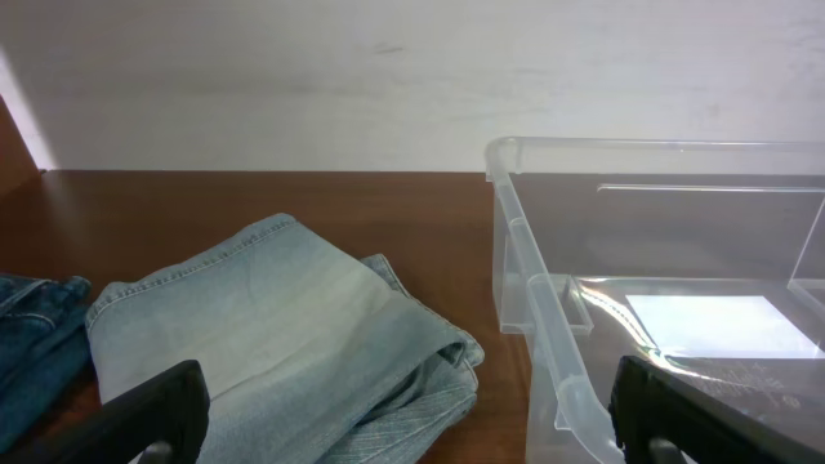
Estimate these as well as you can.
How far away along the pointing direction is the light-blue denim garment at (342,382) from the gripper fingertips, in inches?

4.4 in.

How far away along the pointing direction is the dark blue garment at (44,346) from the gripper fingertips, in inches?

5.7 in.

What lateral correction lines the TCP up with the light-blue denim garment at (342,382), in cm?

Left 4.2 cm.

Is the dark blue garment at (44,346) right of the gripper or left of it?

Left.

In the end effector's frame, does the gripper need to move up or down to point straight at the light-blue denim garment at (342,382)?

Down.

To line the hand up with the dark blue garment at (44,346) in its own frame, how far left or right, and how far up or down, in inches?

Left 9.8 in; down 4.7 in.

